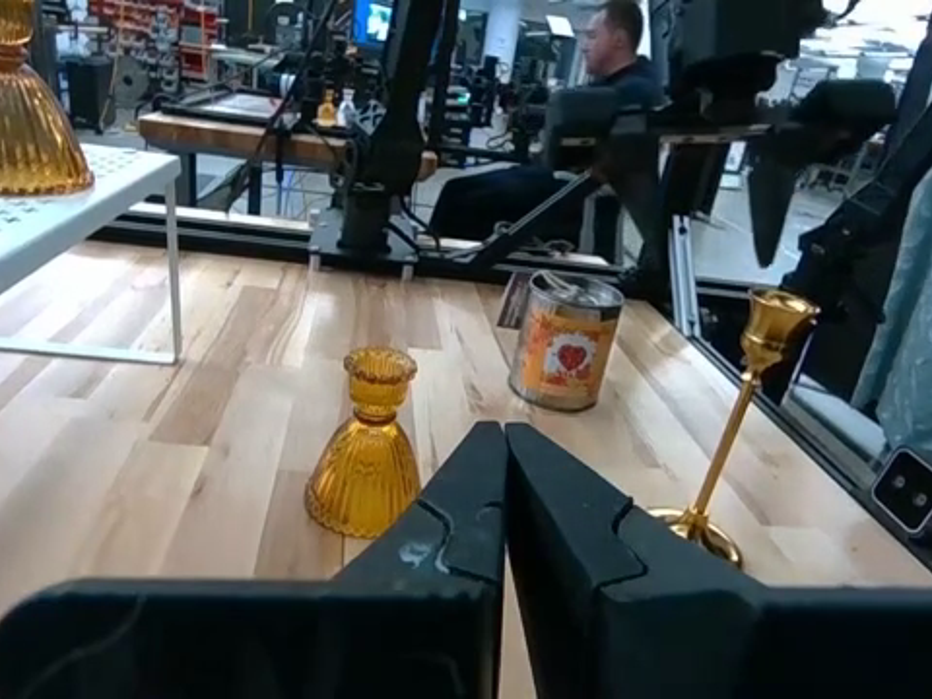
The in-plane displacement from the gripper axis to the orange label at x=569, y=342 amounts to 3.3 inches right and 4.0 inches down.
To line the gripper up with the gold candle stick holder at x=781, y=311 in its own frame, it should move 5.9 inches right and 1.1 inches down.
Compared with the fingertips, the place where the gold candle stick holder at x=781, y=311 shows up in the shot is higher.
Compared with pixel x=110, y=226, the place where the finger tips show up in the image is lower.
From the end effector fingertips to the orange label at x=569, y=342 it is 15.3 inches.
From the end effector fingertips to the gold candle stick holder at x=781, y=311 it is 9.7 inches.
